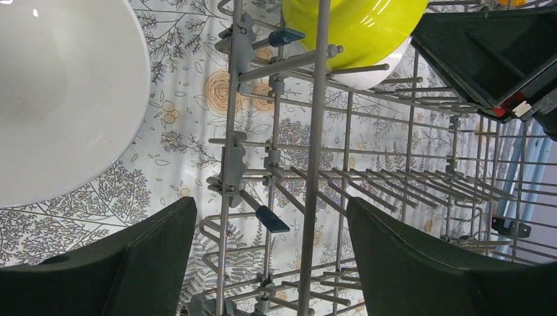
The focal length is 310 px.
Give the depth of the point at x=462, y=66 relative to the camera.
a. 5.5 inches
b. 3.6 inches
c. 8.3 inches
c
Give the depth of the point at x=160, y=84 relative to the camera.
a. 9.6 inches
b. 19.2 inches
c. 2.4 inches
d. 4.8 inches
a
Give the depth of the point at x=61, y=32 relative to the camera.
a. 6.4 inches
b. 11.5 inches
a
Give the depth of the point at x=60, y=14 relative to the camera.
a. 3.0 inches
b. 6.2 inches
b
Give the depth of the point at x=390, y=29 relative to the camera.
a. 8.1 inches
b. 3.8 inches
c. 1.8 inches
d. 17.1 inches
a
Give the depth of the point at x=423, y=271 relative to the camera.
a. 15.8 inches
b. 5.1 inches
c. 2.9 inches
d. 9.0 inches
c
